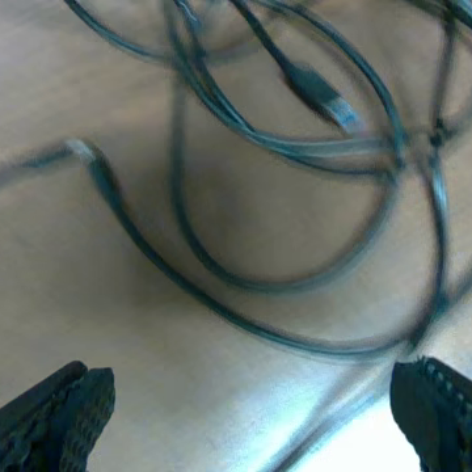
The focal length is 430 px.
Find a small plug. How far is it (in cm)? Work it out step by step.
Position in the image: (310, 85)
Opposite edges: (290, 67), (355, 131)
Span in the image = √((355 - 290)² + (131 - 67)²) = 91 px
Physical span ≈ 4.8 cm
Distance = focal length × physical span / span in the image = 430 × 4.8 / 91 = 22.7 cm
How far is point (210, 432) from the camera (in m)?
0.188
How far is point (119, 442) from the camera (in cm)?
18.9
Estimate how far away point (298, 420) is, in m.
0.188
